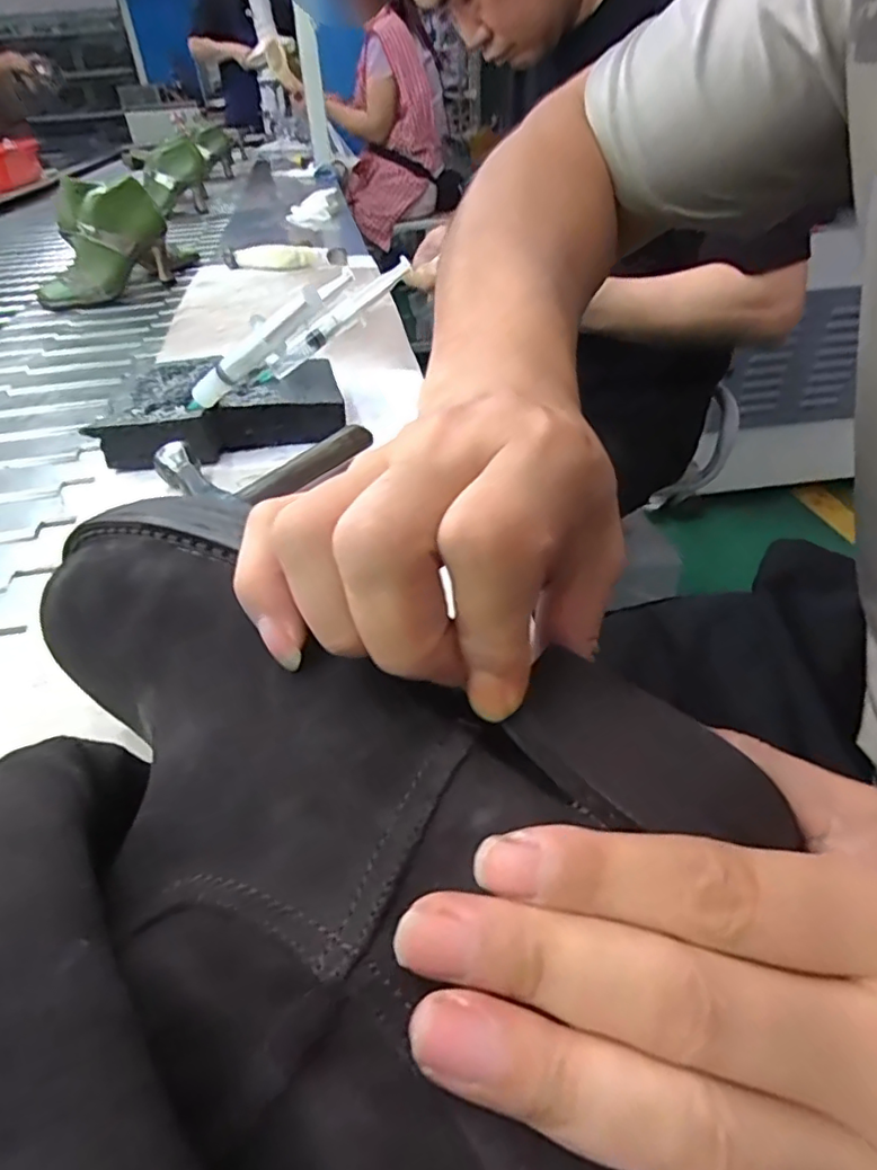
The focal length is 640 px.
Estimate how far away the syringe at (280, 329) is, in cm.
41.0
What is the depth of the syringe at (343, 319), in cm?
48.9
